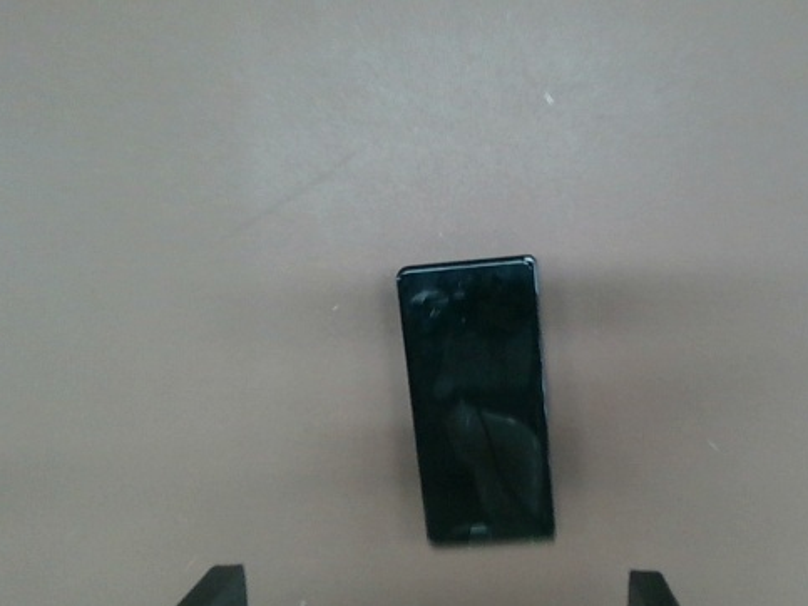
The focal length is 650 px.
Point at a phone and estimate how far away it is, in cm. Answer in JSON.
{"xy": [469, 313], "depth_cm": 33.1}
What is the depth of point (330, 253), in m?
0.337
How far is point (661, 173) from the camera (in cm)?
32.5
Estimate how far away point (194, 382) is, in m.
0.352
